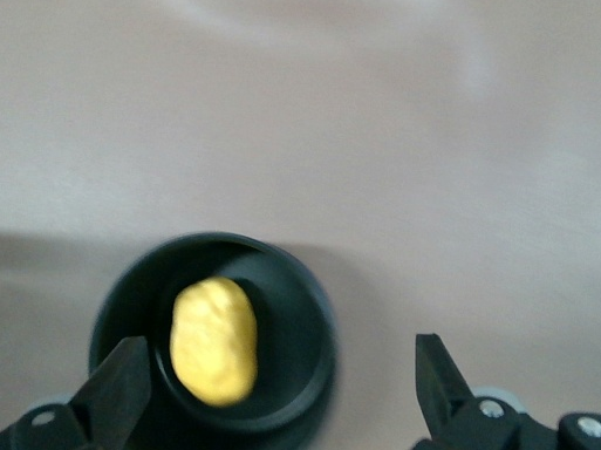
Operator: Where does the pot seen at <298, 365> sit relative to the end effector, in its frame, along all three axes? Give it in inches. Use a full sentence.
Robot: Relative to the jaws and in their own frame, the pot seen at <298, 365> is 0.1 inches right, 4.5 inches down and 7.4 inches forward.
